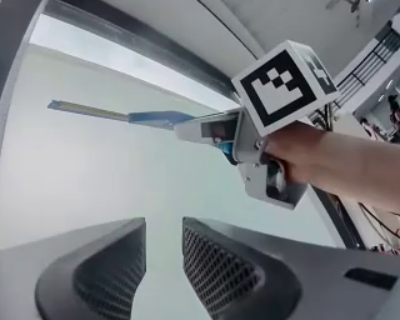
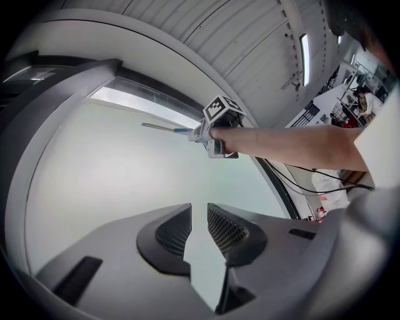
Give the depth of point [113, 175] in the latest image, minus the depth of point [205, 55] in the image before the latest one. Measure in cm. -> -115.9 centimeters
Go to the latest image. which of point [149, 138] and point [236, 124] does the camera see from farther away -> Point [149, 138]
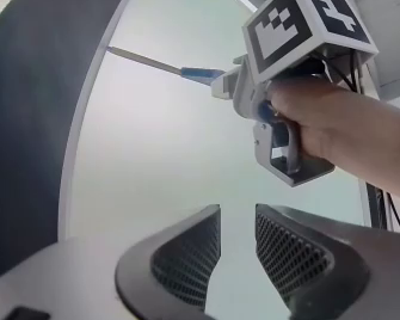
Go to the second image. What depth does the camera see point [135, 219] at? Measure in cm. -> 6.5 centimeters
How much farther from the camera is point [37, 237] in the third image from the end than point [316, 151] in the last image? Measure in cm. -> 4.1 centimeters
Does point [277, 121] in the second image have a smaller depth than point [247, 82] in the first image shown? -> No
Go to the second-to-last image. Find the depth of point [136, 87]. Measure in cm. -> 56.7 centimeters
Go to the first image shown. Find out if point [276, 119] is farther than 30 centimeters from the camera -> No
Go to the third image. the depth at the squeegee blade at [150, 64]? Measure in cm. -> 28.4 centimeters
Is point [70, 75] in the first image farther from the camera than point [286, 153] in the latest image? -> Yes
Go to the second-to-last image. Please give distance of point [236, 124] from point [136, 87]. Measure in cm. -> 82.1 centimeters
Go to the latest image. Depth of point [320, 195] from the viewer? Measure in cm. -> 58.6 centimeters
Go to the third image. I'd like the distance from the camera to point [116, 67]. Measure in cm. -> 25.1 centimeters
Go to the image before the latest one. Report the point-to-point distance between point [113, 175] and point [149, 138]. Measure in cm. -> 17.8 centimeters
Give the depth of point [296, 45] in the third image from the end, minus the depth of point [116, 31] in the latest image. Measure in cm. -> -10.3 centimeters
